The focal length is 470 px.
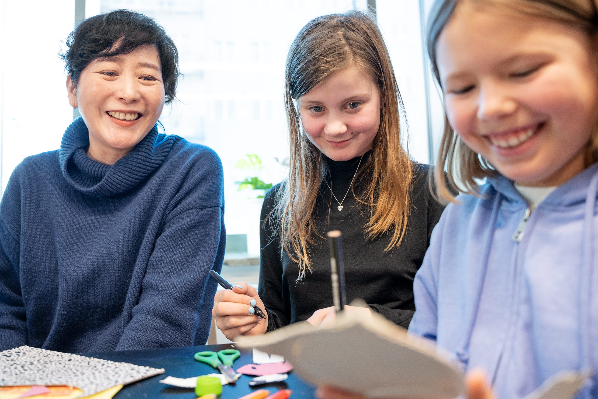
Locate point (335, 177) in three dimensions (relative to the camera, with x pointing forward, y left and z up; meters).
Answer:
(1.14, -0.09, 0.05)

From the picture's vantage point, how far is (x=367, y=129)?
3.31ft

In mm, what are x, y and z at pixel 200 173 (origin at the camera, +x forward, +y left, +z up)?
(1141, 238, 62)

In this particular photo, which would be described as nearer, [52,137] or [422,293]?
[422,293]

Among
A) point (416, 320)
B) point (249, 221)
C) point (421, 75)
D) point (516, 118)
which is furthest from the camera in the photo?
point (421, 75)

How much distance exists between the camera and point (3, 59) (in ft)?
7.70

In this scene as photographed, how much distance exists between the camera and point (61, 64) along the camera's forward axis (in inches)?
93.4

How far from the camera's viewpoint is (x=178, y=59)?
127cm

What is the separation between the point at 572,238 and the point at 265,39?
2.33m

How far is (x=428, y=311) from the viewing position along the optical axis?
2.27 ft

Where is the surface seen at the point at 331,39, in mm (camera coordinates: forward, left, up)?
(1032, -70, 349)

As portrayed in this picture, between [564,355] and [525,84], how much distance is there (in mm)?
282

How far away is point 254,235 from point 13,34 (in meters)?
1.58

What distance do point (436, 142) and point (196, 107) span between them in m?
1.38

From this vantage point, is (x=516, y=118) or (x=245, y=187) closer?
(x=516, y=118)

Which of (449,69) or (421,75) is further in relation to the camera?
(421,75)

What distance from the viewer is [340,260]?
1.41ft

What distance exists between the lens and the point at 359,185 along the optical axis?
3.66 feet

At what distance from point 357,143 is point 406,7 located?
6.99ft

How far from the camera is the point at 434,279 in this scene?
0.70m

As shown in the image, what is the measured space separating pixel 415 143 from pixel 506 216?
7.38 feet

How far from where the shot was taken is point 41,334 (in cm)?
109

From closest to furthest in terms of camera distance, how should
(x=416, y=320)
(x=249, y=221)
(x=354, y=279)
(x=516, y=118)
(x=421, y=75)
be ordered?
(x=516, y=118), (x=416, y=320), (x=354, y=279), (x=249, y=221), (x=421, y=75)
